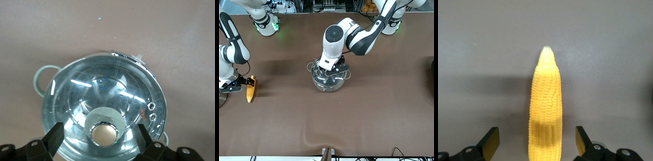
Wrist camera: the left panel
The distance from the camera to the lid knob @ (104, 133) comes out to 8 inches.
